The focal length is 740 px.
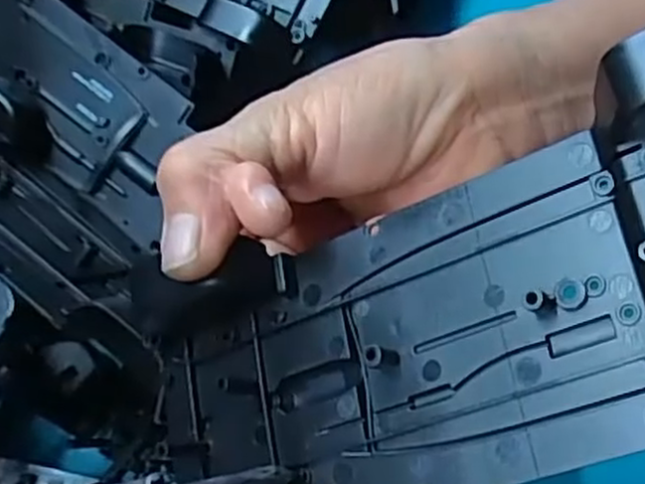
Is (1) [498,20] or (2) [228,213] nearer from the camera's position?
(2) [228,213]

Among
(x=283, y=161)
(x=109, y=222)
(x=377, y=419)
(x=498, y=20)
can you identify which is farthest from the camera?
(x=109, y=222)

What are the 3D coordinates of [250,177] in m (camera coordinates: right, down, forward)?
(-0.015, -0.015, 0.179)

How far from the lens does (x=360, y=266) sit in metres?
0.183

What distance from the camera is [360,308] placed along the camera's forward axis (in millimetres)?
179

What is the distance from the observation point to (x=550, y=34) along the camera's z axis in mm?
226

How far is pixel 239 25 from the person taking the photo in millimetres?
310

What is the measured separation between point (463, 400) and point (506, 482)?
0.020m

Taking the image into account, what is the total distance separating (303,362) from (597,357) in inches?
2.91

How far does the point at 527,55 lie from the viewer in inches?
8.54

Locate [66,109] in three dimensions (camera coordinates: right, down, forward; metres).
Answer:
(-0.100, -0.053, 0.333)

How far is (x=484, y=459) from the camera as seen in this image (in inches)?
5.96

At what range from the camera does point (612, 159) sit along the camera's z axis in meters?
0.146

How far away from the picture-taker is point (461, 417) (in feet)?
0.515

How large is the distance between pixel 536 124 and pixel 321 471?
11.7 cm

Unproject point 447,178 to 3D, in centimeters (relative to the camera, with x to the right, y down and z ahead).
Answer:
(3.6, -1.8, 20.9)

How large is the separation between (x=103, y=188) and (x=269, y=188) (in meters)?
0.166

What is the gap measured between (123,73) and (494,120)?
17.5cm

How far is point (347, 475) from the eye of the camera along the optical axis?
171mm

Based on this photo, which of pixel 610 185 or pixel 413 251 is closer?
pixel 610 185

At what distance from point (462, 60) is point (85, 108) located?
18.2 centimetres

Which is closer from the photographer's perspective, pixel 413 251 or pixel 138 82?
pixel 413 251

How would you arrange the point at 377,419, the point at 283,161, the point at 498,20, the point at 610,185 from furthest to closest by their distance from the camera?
the point at 498,20 → the point at 283,161 → the point at 377,419 → the point at 610,185
